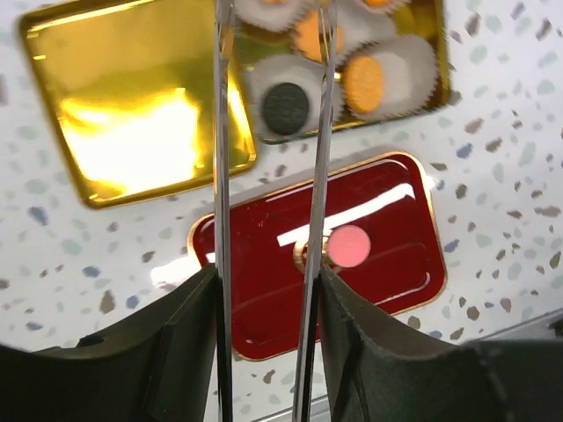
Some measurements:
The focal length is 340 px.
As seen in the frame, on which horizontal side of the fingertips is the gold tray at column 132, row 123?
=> Left
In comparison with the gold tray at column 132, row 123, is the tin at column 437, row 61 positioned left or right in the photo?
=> Right
